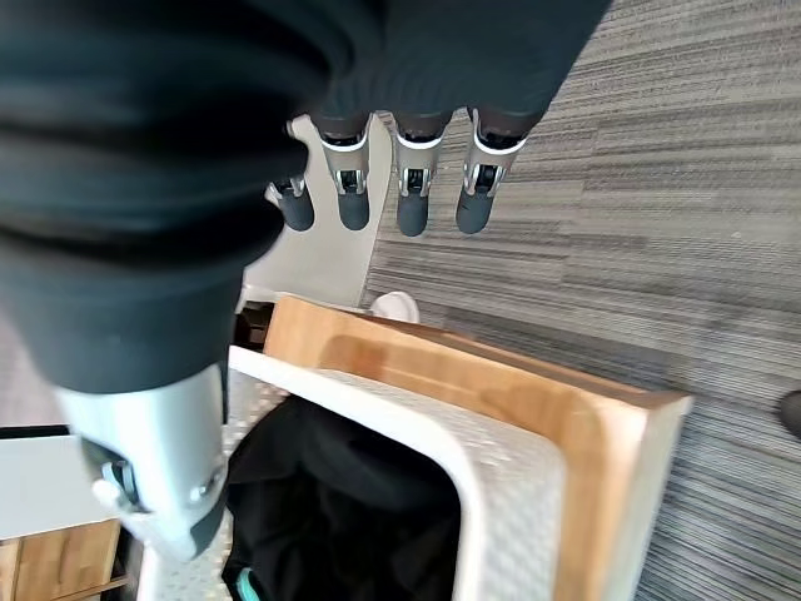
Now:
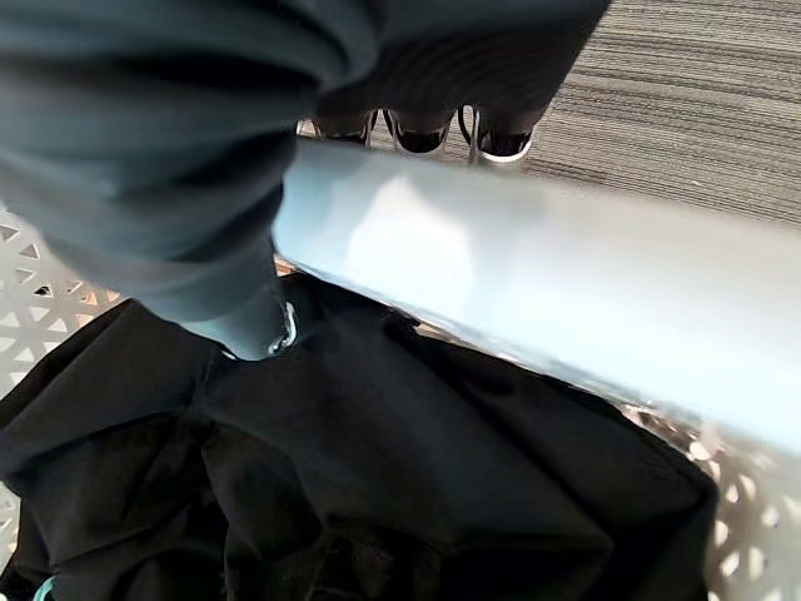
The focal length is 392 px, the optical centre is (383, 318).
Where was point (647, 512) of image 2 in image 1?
hidden
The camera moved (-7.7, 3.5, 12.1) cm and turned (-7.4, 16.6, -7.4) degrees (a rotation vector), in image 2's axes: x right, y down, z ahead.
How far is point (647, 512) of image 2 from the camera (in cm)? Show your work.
Match in image 1: hidden, so can't triangulate
Estimated depth ≈ 11.9 cm
